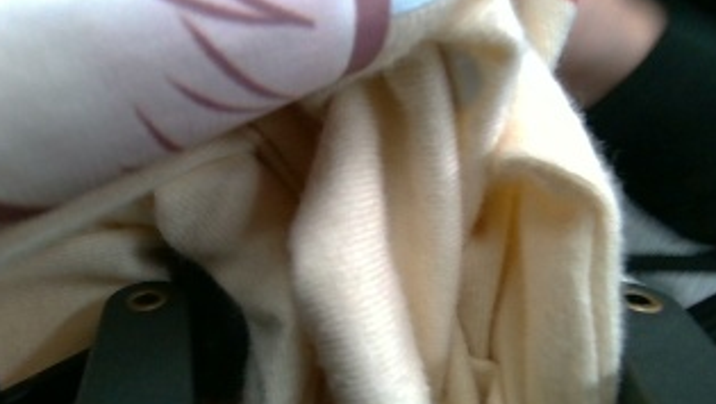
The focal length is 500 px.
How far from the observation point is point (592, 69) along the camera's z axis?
224 millimetres

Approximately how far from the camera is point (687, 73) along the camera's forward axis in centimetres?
22.7

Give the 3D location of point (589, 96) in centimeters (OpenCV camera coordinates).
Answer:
(10.3, -4.7, 23.3)

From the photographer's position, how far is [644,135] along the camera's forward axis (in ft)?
0.785

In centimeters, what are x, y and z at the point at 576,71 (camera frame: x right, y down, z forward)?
(9.4, -5.7, 22.5)

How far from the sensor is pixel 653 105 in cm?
23.1

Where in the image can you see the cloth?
(396, 166)

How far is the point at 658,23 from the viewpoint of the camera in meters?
0.226

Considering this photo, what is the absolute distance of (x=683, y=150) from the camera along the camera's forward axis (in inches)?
9.48

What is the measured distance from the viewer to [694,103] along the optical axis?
0.230 metres

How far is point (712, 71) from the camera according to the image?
0.228 metres
